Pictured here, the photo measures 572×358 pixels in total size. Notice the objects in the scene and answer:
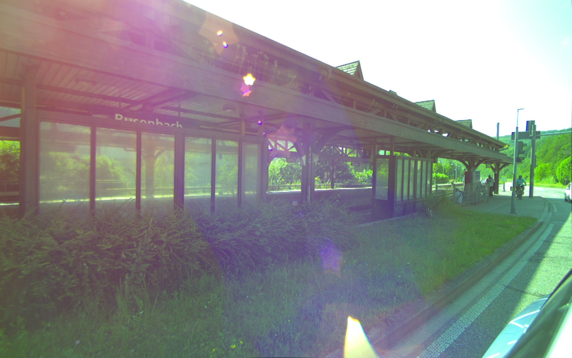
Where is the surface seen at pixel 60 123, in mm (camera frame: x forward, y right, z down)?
(3801, -2853, -641)

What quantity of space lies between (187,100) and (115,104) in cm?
169

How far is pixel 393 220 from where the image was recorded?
9445 mm

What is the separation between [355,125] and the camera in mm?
7690

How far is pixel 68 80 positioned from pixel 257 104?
2.88 metres

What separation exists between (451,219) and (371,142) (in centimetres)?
478

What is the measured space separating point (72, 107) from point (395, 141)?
11.0m

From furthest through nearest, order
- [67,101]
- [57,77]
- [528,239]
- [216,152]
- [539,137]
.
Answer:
[539,137] > [528,239] > [67,101] > [216,152] > [57,77]

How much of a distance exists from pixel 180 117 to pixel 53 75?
7.62 ft

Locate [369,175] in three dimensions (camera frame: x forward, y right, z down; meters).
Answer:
(42.07, 12.37, 0.00)

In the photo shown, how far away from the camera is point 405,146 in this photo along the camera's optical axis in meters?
14.7

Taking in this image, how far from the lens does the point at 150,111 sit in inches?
237

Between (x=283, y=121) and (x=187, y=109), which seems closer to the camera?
(x=187, y=109)

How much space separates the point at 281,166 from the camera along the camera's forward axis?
3822cm

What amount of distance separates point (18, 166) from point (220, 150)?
673 inches

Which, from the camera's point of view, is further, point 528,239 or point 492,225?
point 492,225

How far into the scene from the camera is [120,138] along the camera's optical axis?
4.28 meters

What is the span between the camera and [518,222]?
9.06 metres

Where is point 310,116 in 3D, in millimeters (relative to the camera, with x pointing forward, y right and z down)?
(6462, 629, -1243)

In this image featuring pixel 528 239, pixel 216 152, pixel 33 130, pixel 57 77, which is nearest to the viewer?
pixel 33 130

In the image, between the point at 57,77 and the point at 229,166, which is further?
the point at 229,166

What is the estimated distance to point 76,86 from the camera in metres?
4.69

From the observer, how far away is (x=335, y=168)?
4007 centimetres
